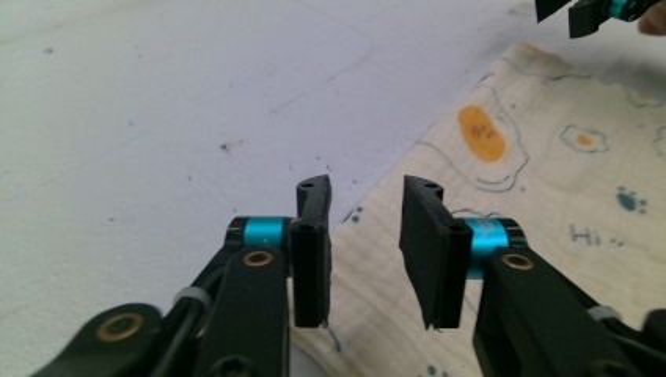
Q1. the cloth at pixel x=548, y=181 further from lens than the point at x=373, y=362
Reply YES or NO.
A1. YES

Q2. the point at x=442, y=247 further from lens than the point at x=74, y=255
Reply YES or NO.
A2. NO

Q3. the point at x=220, y=123 further from lens than the point at x=18, y=247
Reply YES or NO.
A3. YES

Q4. the point at x=371, y=47 further from lens than the point at x=596, y=161
Reply YES or NO.
A4. YES

Q5. Between the cloth at pixel x=548, y=181 and the point at x=373, y=362, what's the distance?
A5. 0.151m

